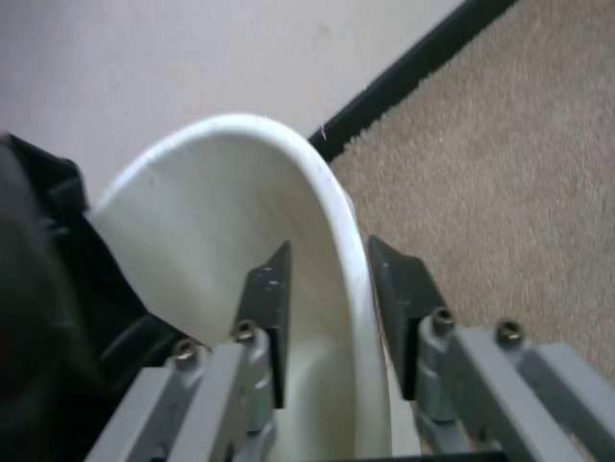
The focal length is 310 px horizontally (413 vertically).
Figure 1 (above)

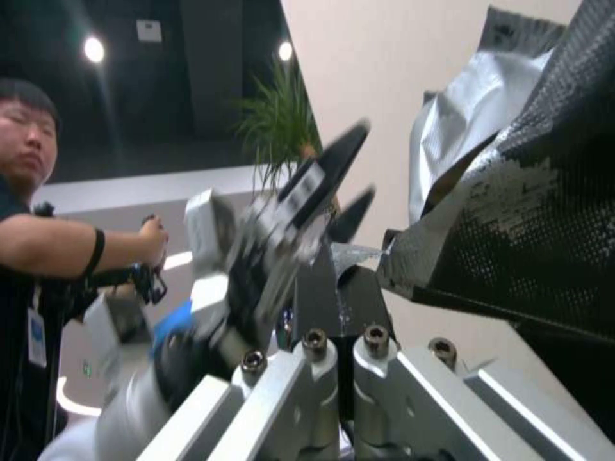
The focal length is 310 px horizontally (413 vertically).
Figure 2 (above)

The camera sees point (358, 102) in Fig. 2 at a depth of 70 cm.
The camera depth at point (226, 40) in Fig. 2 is 335 cm.
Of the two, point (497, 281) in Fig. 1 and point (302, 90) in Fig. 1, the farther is point (302, 90) in Fig. 1.
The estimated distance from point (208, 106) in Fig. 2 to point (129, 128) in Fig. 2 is 98 cm.
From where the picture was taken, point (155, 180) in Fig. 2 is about 333 cm away.
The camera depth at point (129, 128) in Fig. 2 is 378 cm.
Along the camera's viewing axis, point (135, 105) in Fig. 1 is 39 cm out.
